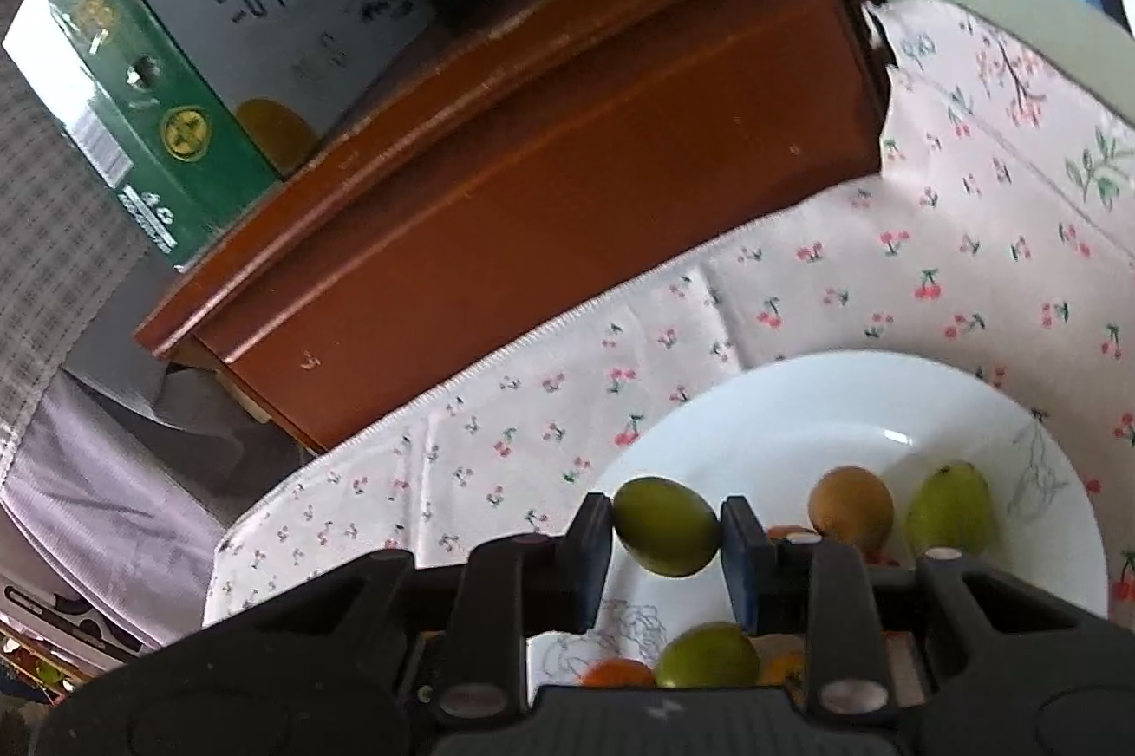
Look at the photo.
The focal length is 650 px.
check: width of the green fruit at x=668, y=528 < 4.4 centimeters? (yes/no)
Yes.
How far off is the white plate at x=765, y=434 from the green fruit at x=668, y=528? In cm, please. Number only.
12.5
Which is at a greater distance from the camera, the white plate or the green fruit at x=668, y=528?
white plate
